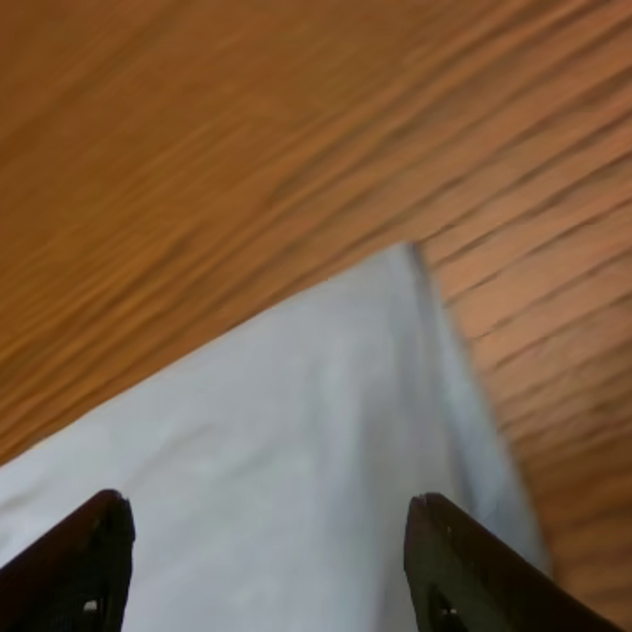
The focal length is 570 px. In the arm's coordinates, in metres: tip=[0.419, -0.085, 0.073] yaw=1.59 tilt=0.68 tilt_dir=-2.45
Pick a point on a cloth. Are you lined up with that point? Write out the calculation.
Cloth: pixel (269, 450)
Going straight down, the gripper lands at: (391, 455)
Error right in the image ≈ -0.040 m
Error up in the image ≈ -0.001 m
Image right, in the arm's axes = (cos(yaw), sin(yaw)) = (cos(1.59), sin(1.59)) = (-0.019, 1.000)
Image up, in the arm's axes = (-sin(yaw), cos(yaw)) = (-1.000, -0.019)
Move = error right · image right + error up · image up = -0.040 · (-0.019, 1.000) + (-0.001) · (-1.000, -0.019) = (0.002, -0.040) m
Goal = tip + move = (0.419, -0.085) + (0.002, -0.040) = (0.421, -0.125) m
Length of the move = √(0.002² + (-0.040)²) = 0.040 m
Lined up (within 0.02 m)? 0.040 ≥ 0.02, so no
